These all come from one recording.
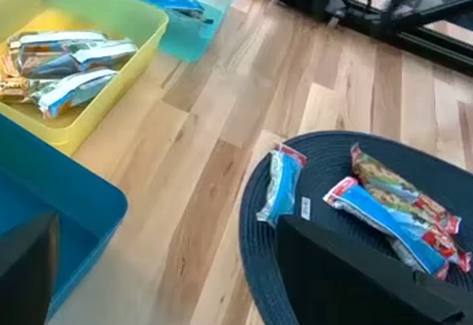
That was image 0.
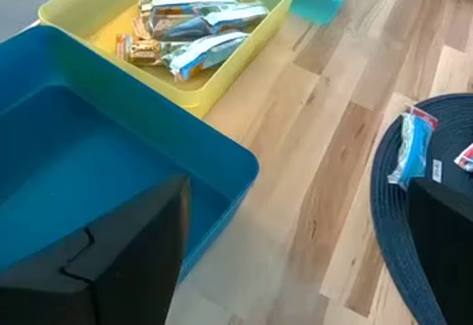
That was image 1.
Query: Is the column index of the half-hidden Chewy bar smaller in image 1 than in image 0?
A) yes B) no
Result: B
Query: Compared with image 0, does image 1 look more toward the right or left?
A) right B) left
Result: B
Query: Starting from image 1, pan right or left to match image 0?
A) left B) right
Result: B
